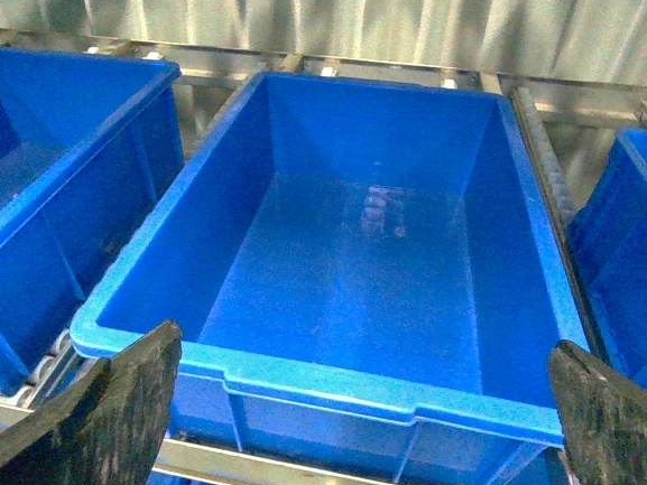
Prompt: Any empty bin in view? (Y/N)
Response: Y

